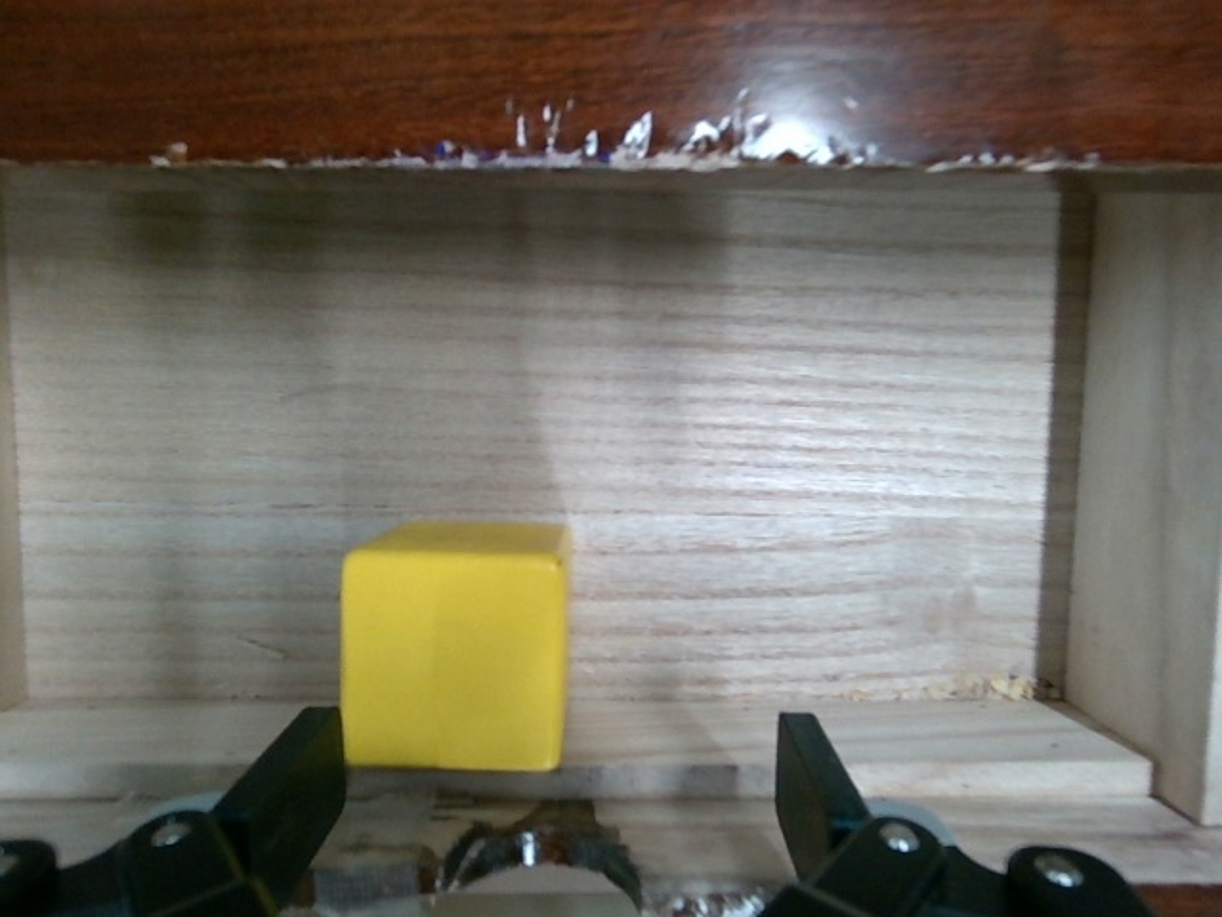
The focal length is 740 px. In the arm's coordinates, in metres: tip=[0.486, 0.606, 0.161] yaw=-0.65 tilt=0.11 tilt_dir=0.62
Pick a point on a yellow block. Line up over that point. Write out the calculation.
Yellow block: at (455, 644)
Going straight down, the gripper lands at: (567, 726)
Error right in the picture ~ -0.025 m
Error up in the picture ~ 0.019 m
Picture right, in the arm's axes = (cos(yaw), sin(yaw)) = (cos(-0.65), sin(-0.65)) = (0.796, -0.605)
Picture up, in the arm's axes = (-sin(yaw), cos(yaw)) = (0.605, 0.796)
Move = error right * picture right + error up * picture up = -0.025 * (0.796, -0.605) + 0.019 * (0.605, 0.796) = (-0.008, 0.030) m
Target = tip + move = (0.486, 0.606) + (-0.008, 0.030) = (0.478, 0.636) m
Distance to move = sqrt((-0.008)**2 + 0.030**2) = 0.031 m
Lined up already (within 0.02 m)? 0.031 >= 0.02, so no
